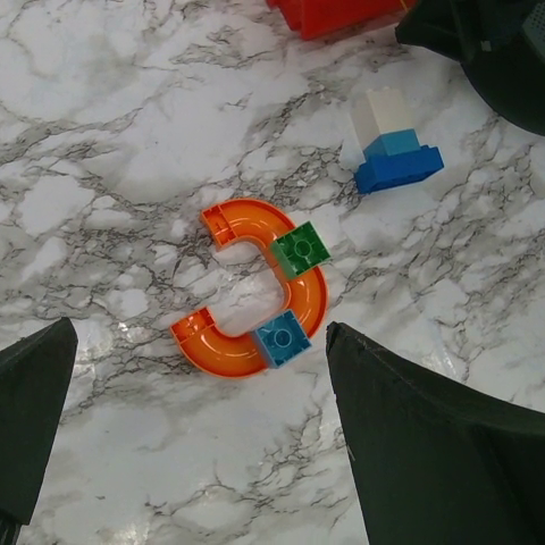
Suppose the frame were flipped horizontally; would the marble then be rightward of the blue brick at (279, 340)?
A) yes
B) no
A
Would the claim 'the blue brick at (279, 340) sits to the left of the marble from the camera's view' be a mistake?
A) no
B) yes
B
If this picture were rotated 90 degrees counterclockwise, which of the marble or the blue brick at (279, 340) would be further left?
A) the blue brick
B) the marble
B
